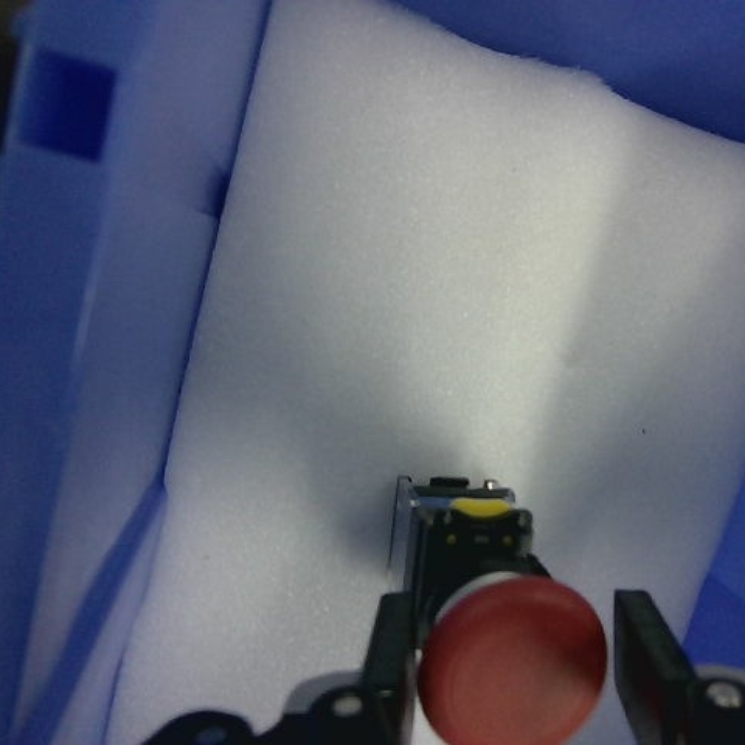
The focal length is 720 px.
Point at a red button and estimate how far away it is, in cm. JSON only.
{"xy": [514, 658], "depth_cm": 13.5}
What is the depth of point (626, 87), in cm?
20.4
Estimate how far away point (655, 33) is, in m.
0.186
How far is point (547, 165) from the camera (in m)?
0.201
